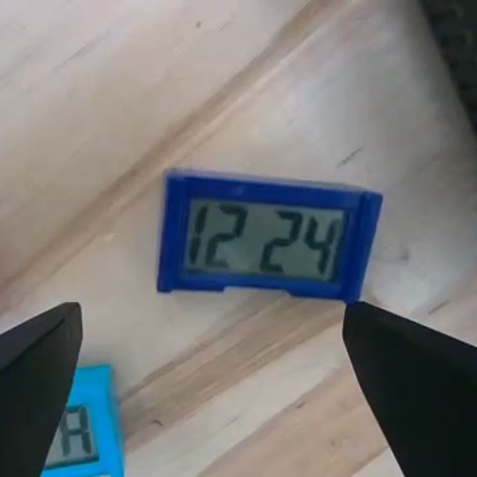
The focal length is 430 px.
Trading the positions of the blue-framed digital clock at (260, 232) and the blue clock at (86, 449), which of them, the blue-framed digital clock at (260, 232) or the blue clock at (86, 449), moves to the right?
the blue clock
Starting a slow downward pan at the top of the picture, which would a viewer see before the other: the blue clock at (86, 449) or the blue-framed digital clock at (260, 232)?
the blue-framed digital clock
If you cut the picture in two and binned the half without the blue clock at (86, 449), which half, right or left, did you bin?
right
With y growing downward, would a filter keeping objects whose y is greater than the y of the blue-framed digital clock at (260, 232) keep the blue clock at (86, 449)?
yes
